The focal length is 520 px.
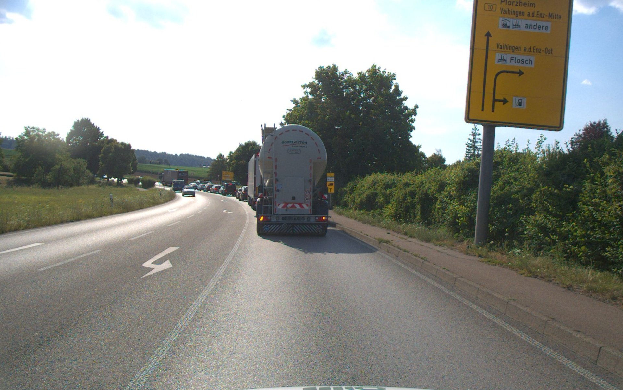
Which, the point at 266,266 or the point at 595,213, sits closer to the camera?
the point at 595,213

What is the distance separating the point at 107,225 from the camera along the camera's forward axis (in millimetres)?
20969

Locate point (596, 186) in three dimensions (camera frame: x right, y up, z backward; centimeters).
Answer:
(484, 9, -906)

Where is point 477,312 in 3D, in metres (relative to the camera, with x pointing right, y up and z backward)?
(2.11, -1.51, -6.88)

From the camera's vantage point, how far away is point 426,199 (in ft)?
65.8

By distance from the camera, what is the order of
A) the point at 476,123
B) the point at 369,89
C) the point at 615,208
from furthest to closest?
the point at 369,89, the point at 476,123, the point at 615,208

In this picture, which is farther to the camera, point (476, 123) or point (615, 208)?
point (476, 123)

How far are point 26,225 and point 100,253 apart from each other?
25.8 ft

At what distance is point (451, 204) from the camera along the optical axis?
16.8m

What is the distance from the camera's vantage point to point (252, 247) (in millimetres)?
14345

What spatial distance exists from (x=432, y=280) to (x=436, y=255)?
2581 mm

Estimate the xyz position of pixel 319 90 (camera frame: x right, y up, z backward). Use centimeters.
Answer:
(26, 894, -4857)

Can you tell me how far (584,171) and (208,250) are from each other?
8.74m

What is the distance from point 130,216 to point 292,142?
1286 cm

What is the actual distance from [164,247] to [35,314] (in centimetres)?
745

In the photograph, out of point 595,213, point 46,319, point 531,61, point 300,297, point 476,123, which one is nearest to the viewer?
point 46,319

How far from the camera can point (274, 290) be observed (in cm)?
804

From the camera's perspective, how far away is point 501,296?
284 inches

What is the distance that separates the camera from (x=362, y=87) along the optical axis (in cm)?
4728

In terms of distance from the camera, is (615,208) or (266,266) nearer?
(615,208)

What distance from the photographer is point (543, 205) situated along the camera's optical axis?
10955 mm

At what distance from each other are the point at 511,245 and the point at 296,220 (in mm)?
8234

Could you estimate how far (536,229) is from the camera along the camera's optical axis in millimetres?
10871
